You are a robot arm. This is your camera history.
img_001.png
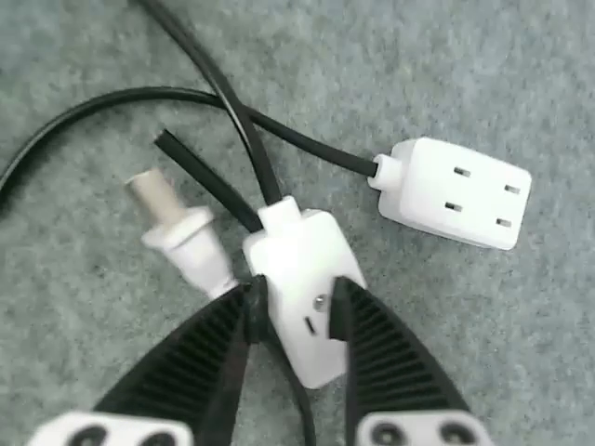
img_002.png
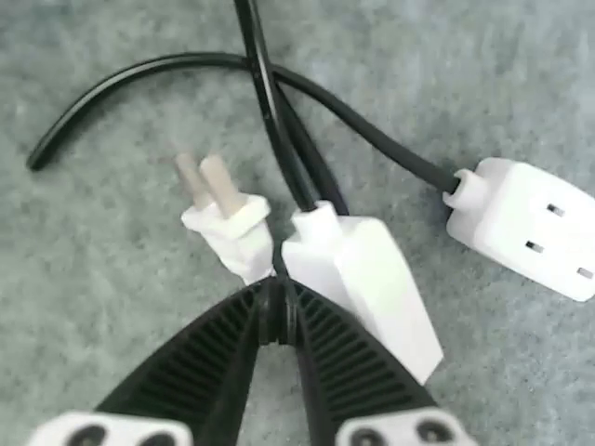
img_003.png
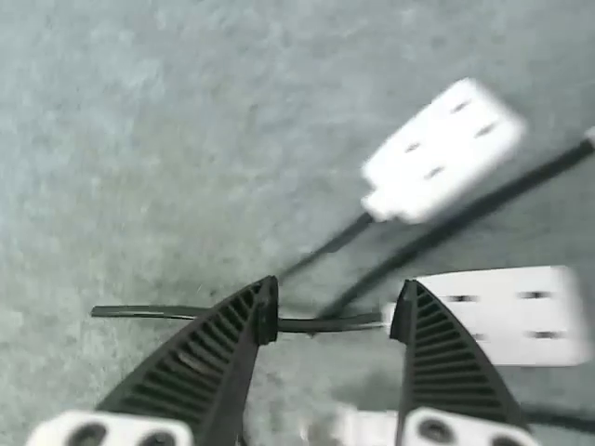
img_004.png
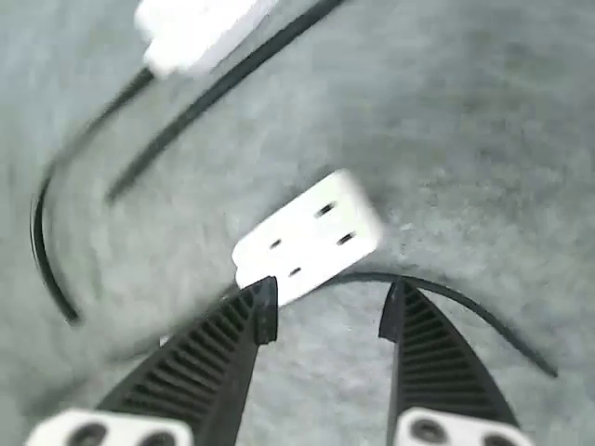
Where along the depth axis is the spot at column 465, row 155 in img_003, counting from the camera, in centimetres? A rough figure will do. It's 14 centimeters away.
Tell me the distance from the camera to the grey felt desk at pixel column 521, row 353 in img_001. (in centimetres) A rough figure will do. About 17 centimeters from the camera.
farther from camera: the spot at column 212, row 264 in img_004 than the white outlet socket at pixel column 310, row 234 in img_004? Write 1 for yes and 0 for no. 1
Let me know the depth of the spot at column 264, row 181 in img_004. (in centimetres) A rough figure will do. 17 centimeters from the camera.
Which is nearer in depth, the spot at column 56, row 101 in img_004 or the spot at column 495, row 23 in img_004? It looks like the spot at column 495, row 23 in img_004 is nearer.
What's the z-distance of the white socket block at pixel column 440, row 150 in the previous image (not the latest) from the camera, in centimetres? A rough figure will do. 15 centimeters, roughly.
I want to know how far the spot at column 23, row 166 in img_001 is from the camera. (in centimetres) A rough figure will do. It's roughly 11 centimeters from the lens.
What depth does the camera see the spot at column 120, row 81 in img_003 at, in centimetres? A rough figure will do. Its depth is about 22 centimeters.
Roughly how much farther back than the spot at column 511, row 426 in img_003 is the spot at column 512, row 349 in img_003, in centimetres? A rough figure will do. My estimate is 5 centimeters.
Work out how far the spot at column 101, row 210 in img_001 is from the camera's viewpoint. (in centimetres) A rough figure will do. It's about 11 centimeters away.
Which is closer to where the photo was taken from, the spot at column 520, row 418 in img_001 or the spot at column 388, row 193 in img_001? It's the spot at column 388, row 193 in img_001.
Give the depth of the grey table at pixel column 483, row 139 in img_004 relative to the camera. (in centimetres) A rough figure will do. Roughly 16 centimeters from the viewpoint.
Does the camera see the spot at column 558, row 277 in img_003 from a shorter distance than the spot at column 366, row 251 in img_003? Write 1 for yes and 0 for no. 1
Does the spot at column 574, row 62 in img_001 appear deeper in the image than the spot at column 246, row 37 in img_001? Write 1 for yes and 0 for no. 1
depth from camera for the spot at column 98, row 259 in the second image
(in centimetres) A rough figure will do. 11 centimeters or so.
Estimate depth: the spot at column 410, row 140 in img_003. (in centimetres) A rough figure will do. 15 centimeters from the camera.
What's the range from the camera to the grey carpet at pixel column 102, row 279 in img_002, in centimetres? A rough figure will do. I'd say 11 centimeters.
